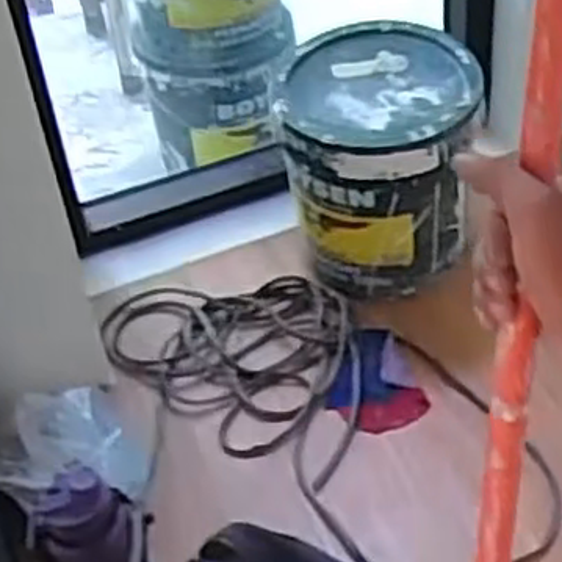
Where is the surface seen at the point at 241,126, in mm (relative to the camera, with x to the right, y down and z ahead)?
(-81, -321, 2191)

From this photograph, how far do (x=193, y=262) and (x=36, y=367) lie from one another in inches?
13.39

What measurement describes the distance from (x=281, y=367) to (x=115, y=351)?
0.256 metres

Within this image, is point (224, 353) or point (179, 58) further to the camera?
point (179, 58)

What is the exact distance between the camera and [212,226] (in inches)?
73.94

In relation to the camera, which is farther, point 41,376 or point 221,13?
point 221,13

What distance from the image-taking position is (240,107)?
2.121m

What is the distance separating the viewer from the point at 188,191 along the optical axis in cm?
191.6

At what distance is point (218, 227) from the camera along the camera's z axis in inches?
73.82

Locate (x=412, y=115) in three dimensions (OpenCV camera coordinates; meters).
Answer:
(0.195, -0.247, 1.557)

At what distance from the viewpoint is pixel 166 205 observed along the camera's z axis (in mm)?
1895

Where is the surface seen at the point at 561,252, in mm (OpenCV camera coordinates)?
(127, -13, 475)

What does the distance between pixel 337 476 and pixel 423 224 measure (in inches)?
15.08

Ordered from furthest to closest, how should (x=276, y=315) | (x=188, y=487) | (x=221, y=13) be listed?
(x=221, y=13)
(x=276, y=315)
(x=188, y=487)

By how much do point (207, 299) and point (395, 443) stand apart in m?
0.415

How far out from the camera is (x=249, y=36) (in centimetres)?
201.6

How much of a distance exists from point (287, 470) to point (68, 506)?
1.378 feet

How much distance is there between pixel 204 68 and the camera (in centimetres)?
201.3

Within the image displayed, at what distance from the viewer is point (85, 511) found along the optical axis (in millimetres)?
1183

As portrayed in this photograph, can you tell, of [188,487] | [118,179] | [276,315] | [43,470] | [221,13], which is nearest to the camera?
[43,470]

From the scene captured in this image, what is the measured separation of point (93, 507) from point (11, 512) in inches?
8.62

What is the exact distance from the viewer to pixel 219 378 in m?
1.628

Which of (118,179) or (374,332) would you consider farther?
(118,179)
